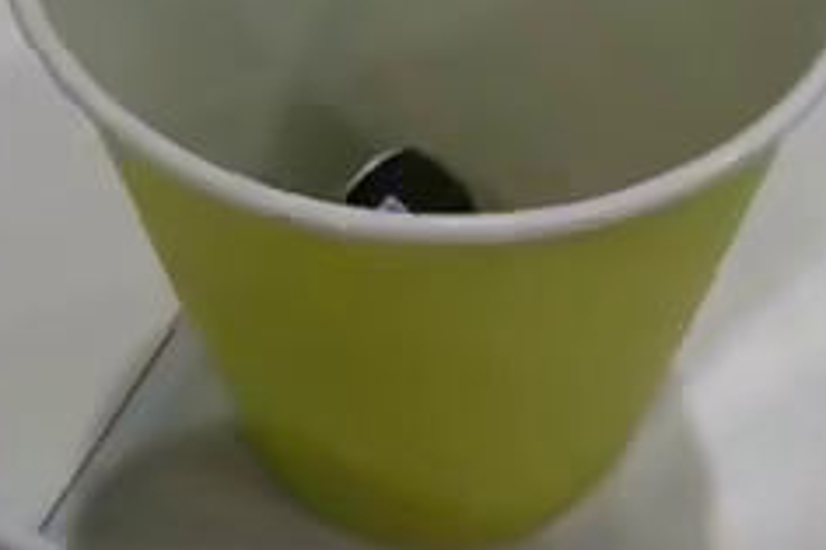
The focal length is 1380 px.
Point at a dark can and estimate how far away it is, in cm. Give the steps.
Position in the image: (404, 176)
Opposite edges: (353, 175), (468, 186)
Size in the image = sqrt((468 - 353)^2 + (186 - 175)^2) = 116 px
Real size: about 4.4 cm
Depth = focal length * real size / size in the image = 1380 * 4.4 / 116 = 52.3 cm
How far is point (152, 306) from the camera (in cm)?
53.4
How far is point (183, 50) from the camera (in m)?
0.42
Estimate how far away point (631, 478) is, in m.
0.51
